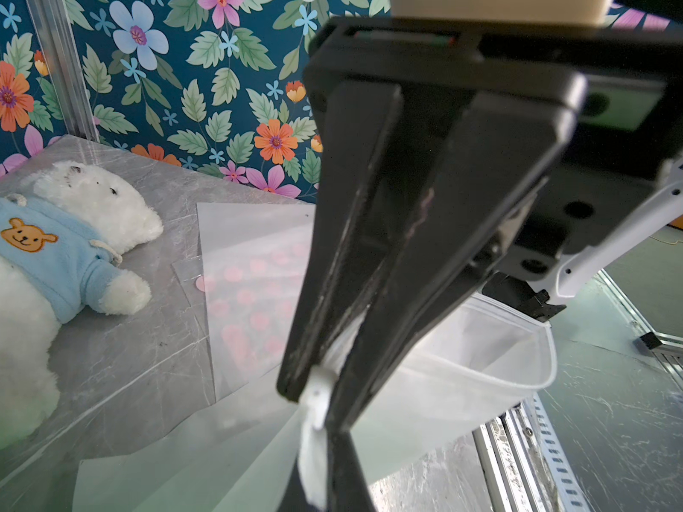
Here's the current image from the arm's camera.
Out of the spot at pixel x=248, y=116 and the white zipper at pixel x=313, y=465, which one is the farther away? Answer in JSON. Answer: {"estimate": "spot at pixel x=248, y=116"}
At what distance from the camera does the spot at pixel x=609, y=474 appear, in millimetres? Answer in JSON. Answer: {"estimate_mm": 413}
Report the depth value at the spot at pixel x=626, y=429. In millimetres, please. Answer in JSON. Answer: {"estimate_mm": 480}
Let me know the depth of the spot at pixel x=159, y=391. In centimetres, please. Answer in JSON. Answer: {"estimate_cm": 29.6}
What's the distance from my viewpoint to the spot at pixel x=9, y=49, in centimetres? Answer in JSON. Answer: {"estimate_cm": 39.3}
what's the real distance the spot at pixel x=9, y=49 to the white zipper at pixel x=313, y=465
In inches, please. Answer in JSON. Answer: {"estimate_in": 25.8}
